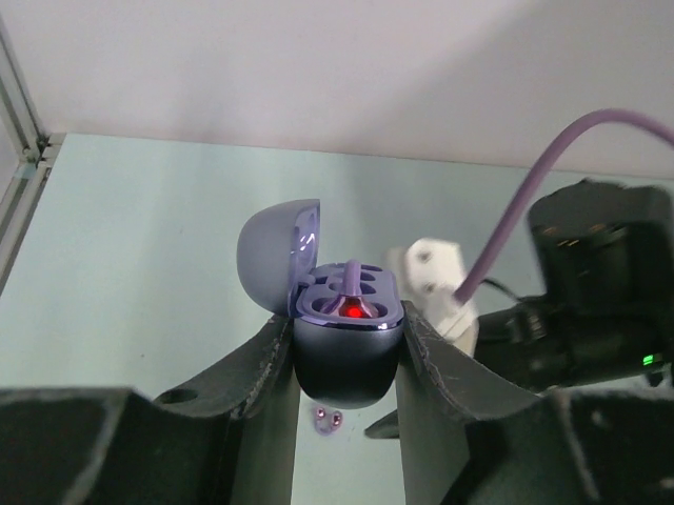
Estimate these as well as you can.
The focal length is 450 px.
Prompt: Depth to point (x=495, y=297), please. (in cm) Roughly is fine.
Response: about 59 cm

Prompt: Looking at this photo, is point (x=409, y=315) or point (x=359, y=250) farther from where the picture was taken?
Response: point (x=359, y=250)

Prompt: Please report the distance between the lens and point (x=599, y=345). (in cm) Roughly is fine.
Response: about 25 cm

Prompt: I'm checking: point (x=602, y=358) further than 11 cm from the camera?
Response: yes

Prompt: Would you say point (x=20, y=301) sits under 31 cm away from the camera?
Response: no

